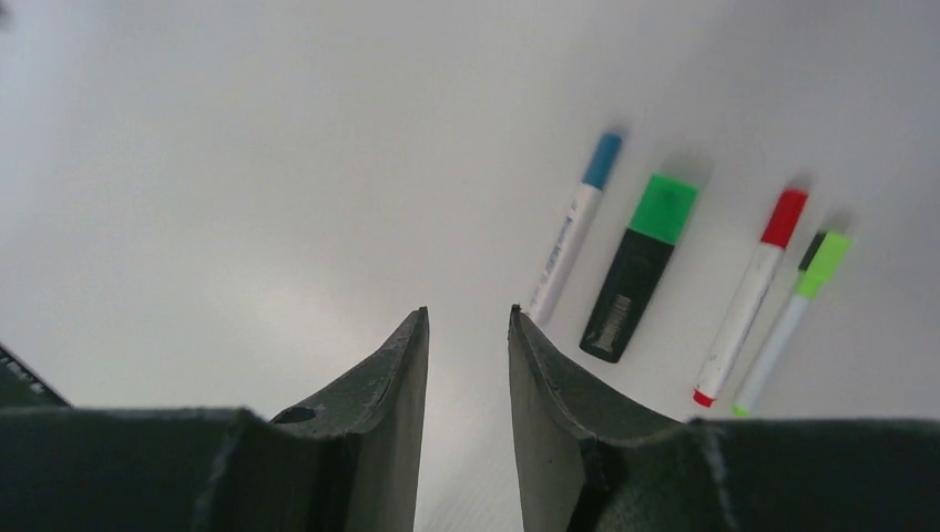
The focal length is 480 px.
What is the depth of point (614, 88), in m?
0.264
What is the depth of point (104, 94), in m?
0.343
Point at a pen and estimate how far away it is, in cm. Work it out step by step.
Pixel: (768, 254)
Endpoints: (700, 404), (798, 188)
Size in pixels = √((798 − 700)² + (404 − 188)²) = 237 px
True size ≈ 12.3 cm
Depth = focal length × true size / size in pixels = 480 × 12.3 / 237 = 24.9 cm
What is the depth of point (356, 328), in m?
0.311
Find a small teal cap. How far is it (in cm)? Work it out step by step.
Pixel: (609, 144)
Endpoints: (592, 185), (614, 133)
Size in pixels = √((614 − 592)² + (185 − 133)²) = 56 px
True size ≈ 3.0 cm
Depth = focal length × true size / size in pixels = 480 × 3.0 / 56 = 25.7 cm
